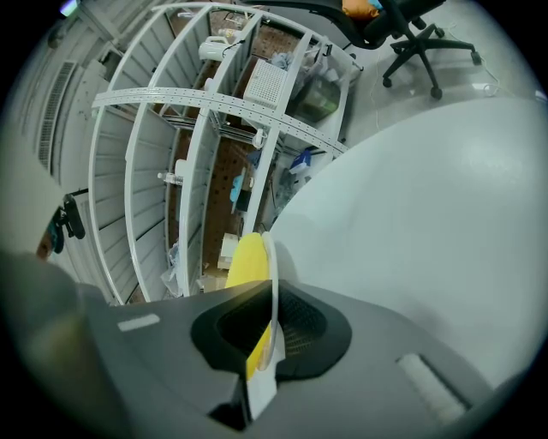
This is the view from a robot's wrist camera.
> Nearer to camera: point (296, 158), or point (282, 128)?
point (282, 128)
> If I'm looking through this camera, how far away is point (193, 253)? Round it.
38 in
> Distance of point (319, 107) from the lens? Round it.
30 in
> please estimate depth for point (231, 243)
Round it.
36 in
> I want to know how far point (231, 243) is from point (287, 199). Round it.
23 in
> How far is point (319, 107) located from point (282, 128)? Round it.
16 in
